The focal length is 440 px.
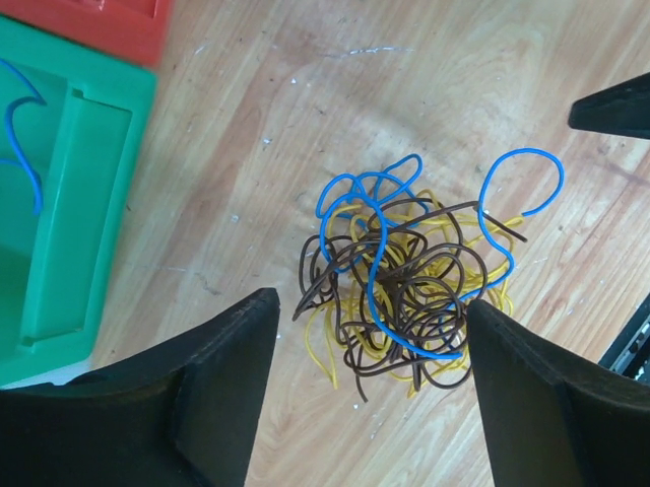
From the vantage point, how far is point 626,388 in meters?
0.07

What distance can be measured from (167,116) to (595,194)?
0.23 m

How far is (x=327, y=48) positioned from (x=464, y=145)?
0.08m

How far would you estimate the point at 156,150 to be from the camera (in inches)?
7.97

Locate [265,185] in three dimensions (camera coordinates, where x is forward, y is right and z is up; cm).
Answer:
(21.3, -2.7, 2.8)

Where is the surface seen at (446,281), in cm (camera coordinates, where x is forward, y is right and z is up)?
(23.4, 6.6, -2.1)

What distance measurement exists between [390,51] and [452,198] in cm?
7.9

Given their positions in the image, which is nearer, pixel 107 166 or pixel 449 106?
pixel 107 166

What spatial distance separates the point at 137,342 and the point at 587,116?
0.22 meters

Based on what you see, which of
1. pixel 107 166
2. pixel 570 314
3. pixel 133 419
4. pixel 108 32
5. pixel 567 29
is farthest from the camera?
pixel 570 314

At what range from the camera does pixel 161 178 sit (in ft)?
0.68

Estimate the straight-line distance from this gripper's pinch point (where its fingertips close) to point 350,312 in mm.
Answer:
89

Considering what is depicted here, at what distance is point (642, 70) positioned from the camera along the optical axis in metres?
0.22

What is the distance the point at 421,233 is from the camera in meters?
0.23

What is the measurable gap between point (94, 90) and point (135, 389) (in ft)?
0.39

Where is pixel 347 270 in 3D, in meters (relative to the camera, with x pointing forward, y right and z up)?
(0.225, 0.012, -0.014)

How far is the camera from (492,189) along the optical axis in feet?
0.75

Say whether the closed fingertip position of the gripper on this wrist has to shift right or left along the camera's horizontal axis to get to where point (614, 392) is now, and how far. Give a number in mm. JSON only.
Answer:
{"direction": "right", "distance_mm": 32}

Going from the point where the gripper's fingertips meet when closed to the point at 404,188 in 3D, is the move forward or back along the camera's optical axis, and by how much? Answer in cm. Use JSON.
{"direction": "forward", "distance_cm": 7.1}

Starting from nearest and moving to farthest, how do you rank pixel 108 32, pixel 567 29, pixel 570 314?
pixel 108 32
pixel 567 29
pixel 570 314

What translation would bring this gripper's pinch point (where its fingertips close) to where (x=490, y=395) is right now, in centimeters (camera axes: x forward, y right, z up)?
(-3.8, 2.7, -2.0)

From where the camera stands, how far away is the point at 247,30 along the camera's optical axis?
0.19 m

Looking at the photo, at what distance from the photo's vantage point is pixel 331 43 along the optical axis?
198 mm

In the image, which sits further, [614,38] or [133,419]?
[614,38]

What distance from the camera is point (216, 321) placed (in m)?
0.12

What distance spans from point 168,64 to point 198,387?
0.505 feet

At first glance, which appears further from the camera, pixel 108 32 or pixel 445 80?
pixel 445 80
